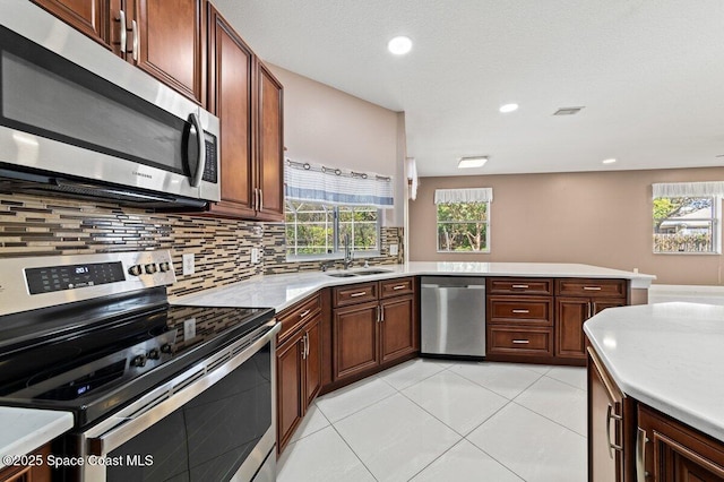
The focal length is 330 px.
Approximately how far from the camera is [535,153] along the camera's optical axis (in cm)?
533

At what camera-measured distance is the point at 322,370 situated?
2.39m

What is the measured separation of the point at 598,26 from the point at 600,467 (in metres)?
2.53

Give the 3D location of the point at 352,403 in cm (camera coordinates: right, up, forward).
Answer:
(-7, -115, 235)

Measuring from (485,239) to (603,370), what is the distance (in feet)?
20.4

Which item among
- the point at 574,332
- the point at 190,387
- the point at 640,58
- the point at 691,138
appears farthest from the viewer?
the point at 691,138

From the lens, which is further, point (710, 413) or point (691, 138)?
point (691, 138)

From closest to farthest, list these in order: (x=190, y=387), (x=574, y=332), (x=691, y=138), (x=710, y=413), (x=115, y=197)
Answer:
1. (x=710, y=413)
2. (x=190, y=387)
3. (x=115, y=197)
4. (x=574, y=332)
5. (x=691, y=138)

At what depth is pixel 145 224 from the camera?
1588 millimetres

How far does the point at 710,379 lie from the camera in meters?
0.76

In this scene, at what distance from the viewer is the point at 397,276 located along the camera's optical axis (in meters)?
2.90

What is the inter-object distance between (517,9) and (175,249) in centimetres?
244

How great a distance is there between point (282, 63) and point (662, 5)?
8.43 feet

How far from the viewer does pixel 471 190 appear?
691 cm

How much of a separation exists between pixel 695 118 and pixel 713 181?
3.51 metres

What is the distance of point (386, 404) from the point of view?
2.33 m

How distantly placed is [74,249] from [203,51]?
1014 millimetres

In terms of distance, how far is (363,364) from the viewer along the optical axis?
2.68 m

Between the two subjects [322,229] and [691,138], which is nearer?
[322,229]

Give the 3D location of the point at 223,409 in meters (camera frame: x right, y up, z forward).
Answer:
(-0.48, -0.58, 1.15)

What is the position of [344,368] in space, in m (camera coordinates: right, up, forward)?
(-0.13, -0.97, 2.54)

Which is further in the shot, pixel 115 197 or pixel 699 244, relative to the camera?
pixel 699 244

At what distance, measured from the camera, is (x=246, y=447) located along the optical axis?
1292 mm
